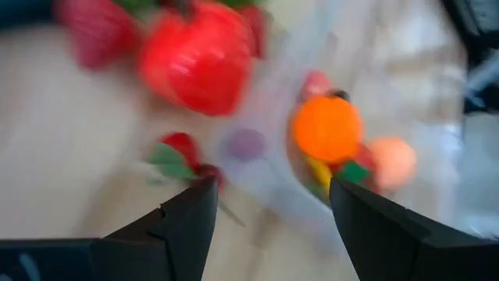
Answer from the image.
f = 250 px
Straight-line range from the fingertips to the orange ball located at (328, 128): 0.086 m.
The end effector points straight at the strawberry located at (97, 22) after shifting 0.079 m left and 0.068 m up.
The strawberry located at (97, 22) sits 0.112 m from the camera.
